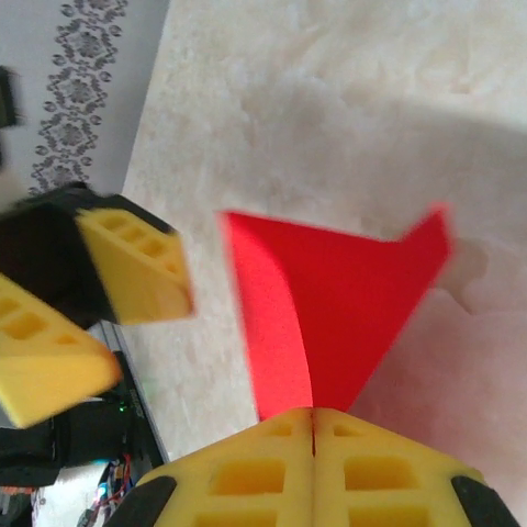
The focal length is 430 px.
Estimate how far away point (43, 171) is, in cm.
59.0
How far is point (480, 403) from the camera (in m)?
0.167
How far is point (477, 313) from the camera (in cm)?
17.2
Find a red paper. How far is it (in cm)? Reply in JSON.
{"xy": [326, 296], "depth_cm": 12.7}
